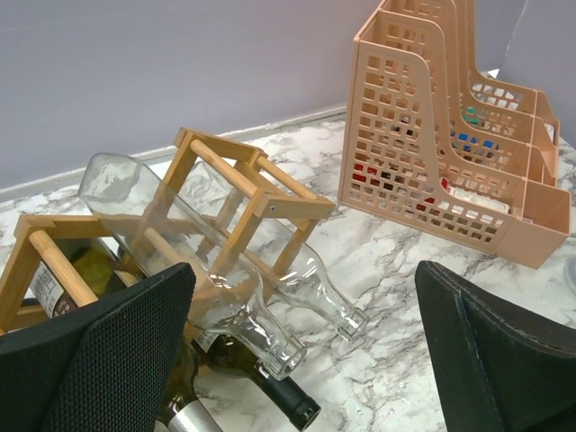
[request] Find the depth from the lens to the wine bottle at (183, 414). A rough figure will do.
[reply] 12 inches, roughly.
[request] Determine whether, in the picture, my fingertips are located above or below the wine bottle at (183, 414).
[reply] In the picture, the fingertips are above the wine bottle at (183, 414).
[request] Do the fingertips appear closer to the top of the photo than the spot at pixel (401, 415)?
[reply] Yes.
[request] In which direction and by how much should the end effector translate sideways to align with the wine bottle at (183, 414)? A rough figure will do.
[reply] My estimate is 4 inches left.
